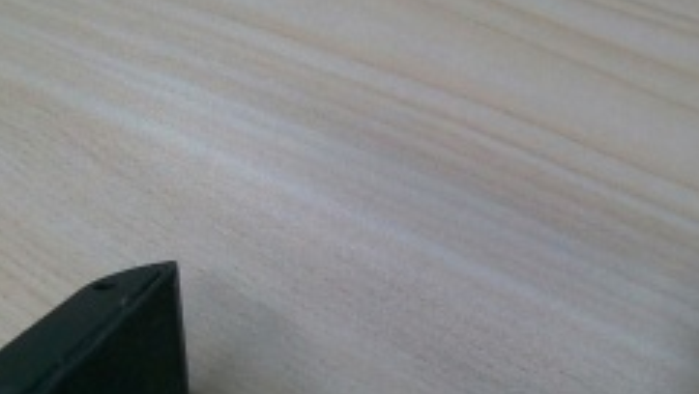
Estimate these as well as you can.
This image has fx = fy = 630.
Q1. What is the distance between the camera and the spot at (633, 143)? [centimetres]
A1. Approx. 12.2 centimetres

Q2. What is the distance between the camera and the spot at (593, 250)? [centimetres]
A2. Approx. 11.2 centimetres

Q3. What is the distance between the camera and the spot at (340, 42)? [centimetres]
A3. Approx. 14.1 centimetres

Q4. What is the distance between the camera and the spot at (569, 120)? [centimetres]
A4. Approx. 12.6 centimetres

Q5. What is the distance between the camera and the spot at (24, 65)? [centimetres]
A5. Approx. 14.5 centimetres

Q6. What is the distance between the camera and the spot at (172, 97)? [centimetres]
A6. Approx. 13.7 centimetres

